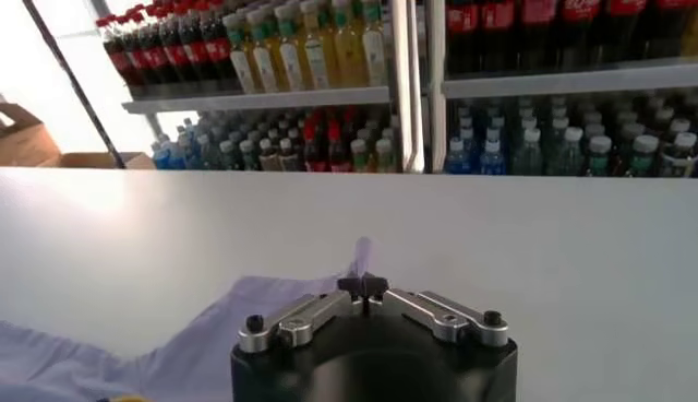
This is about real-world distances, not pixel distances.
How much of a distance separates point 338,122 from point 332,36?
23.8 centimetres

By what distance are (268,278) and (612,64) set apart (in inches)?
29.65

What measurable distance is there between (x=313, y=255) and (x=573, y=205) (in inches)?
8.41

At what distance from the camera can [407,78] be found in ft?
2.24

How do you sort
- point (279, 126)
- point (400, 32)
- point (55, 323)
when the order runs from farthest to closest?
point (279, 126)
point (400, 32)
point (55, 323)

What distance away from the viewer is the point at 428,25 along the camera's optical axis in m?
0.73

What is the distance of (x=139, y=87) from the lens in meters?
1.09

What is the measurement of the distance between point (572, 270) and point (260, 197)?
0.29m

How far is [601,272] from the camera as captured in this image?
0.23 metres

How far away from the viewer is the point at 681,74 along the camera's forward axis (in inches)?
24.87

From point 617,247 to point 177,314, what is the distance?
1.048 feet

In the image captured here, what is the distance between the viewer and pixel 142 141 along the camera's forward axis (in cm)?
212.7

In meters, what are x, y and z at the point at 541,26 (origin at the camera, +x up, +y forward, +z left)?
(0.339, 0.682, -0.358)

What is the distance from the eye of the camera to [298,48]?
0.86 m

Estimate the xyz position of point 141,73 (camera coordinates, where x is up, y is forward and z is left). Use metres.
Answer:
(0.383, 1.046, 0.617)

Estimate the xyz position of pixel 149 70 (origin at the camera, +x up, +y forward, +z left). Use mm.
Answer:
(388, 1035, 585)

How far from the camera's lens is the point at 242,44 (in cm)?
90.3

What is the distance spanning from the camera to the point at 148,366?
9.11 inches

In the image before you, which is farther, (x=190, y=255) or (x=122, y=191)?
(x=122, y=191)

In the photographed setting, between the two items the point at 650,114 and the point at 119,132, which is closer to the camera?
the point at 650,114

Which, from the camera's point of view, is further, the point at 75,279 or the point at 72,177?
the point at 72,177

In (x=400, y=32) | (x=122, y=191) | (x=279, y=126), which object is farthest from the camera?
(x=279, y=126)

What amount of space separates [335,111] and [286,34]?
265 mm
